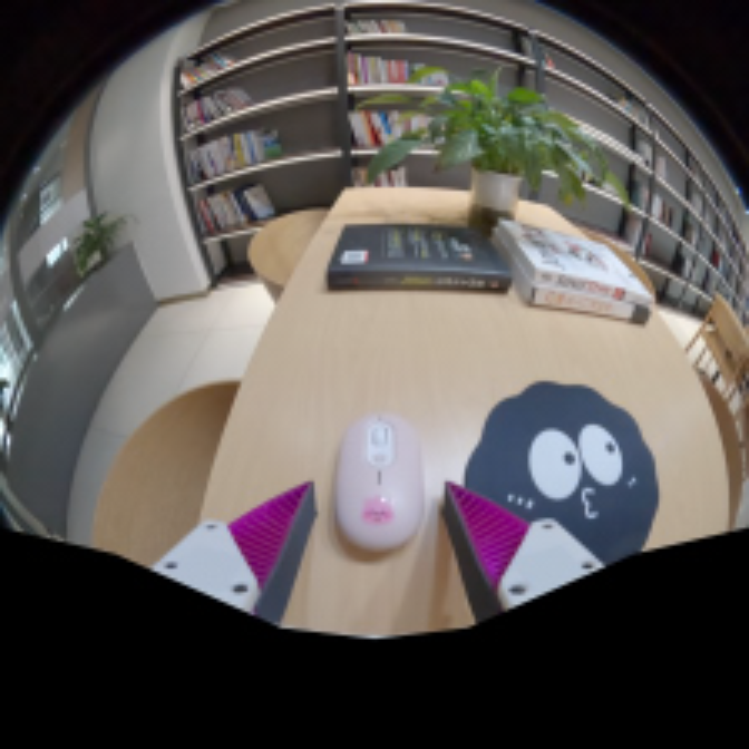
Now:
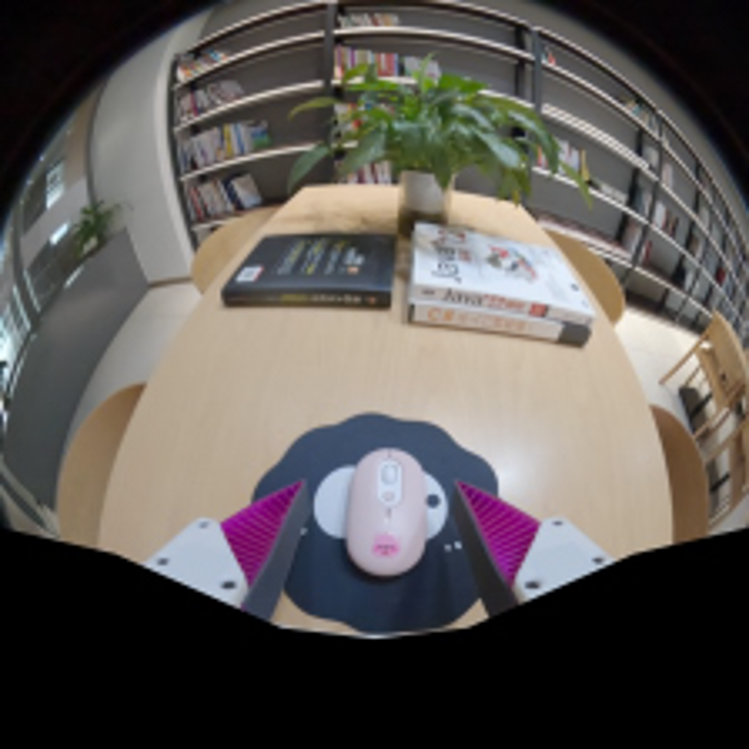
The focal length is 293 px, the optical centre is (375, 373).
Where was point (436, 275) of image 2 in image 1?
[545, 263]
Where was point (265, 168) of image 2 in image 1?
[277, 178]
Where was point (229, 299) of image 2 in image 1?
[335, 282]
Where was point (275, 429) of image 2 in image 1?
[460, 408]
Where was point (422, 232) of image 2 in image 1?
[509, 227]
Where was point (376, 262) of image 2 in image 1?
[483, 251]
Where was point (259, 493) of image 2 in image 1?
[471, 477]
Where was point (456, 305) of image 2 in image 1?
[565, 290]
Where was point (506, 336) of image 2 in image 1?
[598, 316]
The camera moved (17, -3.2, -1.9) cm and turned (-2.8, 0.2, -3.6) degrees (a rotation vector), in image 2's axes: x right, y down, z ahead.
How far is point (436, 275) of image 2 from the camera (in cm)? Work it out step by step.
Match in image 1: (545, 263)
Lens distortion: too large to triangulate
Depth by eye ≈ 34.5 cm
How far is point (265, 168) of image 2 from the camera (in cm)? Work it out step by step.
Match in image 1: (277, 178)
Lens distortion: too large to triangulate
Depth by eye ≈ 157.5 cm
